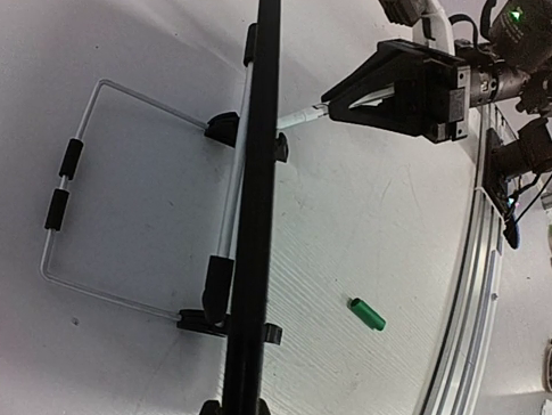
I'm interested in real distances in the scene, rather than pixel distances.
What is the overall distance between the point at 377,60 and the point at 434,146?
305mm

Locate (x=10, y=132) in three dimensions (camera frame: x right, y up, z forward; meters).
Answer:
(-0.182, 0.053, 0.220)

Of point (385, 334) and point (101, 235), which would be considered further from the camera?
point (385, 334)

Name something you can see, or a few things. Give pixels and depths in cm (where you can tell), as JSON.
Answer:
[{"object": "wire stand", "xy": [71, 160]}, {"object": "whiteboard", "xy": [256, 177], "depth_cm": 6.8}]

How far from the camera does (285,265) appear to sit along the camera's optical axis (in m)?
0.319

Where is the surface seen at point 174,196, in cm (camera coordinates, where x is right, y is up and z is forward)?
(-7.5, 0.8, 28.1)

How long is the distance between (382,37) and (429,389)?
0.520 meters

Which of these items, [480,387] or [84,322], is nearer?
[84,322]

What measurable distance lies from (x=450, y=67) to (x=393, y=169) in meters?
0.209

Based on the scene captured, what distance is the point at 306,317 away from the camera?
1.031ft

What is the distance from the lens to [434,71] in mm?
271

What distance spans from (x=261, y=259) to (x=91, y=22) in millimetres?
320

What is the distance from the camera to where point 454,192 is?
542 mm

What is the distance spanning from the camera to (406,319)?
0.388 metres

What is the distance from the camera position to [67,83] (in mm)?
256

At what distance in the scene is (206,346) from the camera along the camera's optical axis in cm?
25.7

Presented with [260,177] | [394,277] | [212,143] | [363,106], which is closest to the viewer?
[260,177]

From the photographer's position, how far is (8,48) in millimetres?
234
